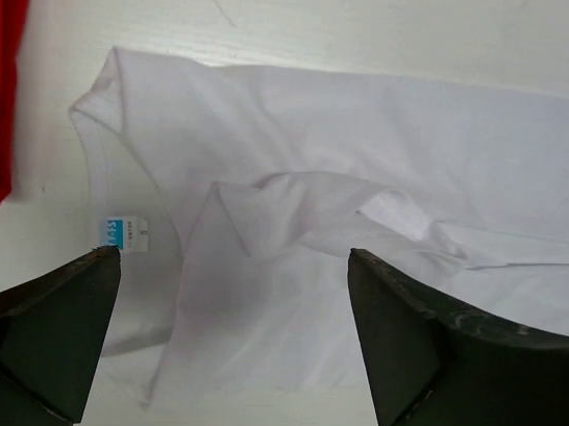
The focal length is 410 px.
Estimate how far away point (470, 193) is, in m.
0.298
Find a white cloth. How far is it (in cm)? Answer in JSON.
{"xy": [282, 170], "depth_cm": 27.6}
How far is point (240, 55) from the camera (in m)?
0.258
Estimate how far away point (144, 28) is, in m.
0.248
